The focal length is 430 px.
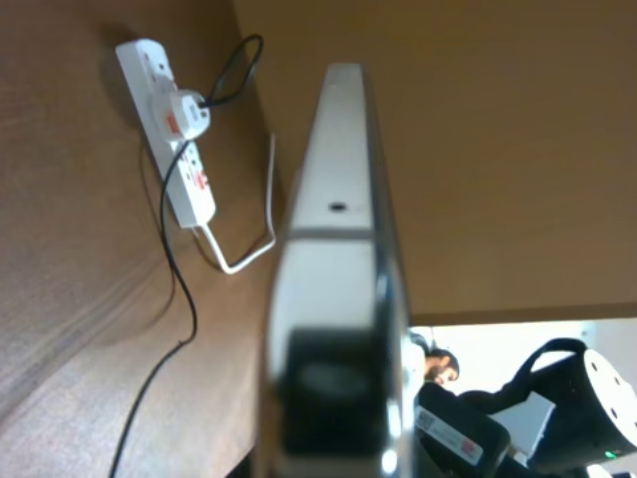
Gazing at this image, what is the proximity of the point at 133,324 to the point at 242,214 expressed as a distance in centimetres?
30.4

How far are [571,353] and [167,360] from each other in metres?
0.382

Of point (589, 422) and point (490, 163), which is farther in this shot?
point (490, 163)

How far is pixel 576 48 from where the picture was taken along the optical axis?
679 mm

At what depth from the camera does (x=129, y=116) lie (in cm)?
46.2

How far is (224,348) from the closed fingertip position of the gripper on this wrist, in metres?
0.519

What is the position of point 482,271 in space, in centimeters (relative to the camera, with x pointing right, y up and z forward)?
(34.0, -6.7, 87.0)

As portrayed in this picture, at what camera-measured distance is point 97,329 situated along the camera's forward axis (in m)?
0.378

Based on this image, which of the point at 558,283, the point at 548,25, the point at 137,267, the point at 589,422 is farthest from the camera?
the point at 558,283

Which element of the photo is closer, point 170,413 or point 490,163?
point 170,413

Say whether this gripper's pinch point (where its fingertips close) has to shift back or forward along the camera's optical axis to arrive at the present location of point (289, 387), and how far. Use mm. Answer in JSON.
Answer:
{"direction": "back", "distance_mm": 40}

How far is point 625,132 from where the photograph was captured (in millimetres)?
705

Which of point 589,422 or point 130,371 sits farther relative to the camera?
point 130,371

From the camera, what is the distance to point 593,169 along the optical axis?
74.1 cm

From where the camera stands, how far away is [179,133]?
0.464 meters

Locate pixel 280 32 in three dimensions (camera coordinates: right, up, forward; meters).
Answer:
(-0.068, 0.378, 0.793)

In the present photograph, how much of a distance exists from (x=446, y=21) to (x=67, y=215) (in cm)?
65.0

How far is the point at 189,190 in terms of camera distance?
50.6 centimetres

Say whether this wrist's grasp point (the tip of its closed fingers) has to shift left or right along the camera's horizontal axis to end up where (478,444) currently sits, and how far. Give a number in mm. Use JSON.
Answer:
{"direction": "right", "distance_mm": 59}

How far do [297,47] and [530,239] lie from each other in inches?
22.67

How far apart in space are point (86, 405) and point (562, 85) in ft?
2.621

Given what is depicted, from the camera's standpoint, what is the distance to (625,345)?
2.553 metres

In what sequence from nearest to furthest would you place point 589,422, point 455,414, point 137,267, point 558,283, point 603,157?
point 455,414
point 589,422
point 137,267
point 603,157
point 558,283

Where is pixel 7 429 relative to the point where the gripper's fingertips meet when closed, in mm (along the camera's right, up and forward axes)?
(-207, -90, 198)

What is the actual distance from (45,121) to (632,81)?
82.3 cm

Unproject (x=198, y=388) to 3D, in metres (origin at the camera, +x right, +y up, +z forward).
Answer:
(-0.138, -0.173, 0.509)

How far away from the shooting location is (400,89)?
2.534 feet
